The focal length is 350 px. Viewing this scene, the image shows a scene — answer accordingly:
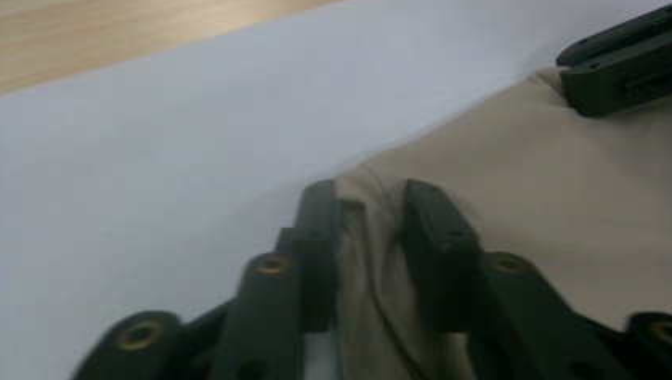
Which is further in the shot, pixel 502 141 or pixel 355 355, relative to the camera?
pixel 502 141

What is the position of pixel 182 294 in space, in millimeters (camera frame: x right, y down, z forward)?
(-37, 25, 83)

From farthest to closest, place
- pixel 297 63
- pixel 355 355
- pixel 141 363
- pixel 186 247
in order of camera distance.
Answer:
pixel 297 63 > pixel 186 247 > pixel 355 355 > pixel 141 363

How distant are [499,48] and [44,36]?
0.22m

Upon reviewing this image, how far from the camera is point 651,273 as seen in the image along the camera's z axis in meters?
0.10

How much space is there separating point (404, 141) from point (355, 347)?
0.238 feet

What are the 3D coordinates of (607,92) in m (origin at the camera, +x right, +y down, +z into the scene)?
(0.097, -0.035, 0.124)

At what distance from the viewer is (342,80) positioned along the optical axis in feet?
0.46

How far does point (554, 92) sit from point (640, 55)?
0.04 meters

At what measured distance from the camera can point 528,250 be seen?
0.10 m

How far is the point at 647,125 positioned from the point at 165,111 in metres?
0.18

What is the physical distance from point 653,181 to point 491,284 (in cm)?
10.5

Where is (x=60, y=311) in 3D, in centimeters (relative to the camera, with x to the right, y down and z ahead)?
(-7.2, 3.2, 9.1)

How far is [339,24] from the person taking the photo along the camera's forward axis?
16.3cm

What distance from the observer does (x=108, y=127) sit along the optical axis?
119mm

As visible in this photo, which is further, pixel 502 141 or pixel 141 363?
pixel 502 141

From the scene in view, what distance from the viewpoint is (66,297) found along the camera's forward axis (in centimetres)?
9.3

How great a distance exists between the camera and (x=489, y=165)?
0.12 meters

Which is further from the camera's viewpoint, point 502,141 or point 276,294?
point 502,141

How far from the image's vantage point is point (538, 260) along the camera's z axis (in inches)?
3.78

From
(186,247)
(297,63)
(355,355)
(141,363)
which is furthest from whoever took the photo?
(297,63)

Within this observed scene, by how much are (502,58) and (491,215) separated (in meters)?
0.10

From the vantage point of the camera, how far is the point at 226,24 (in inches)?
7.43
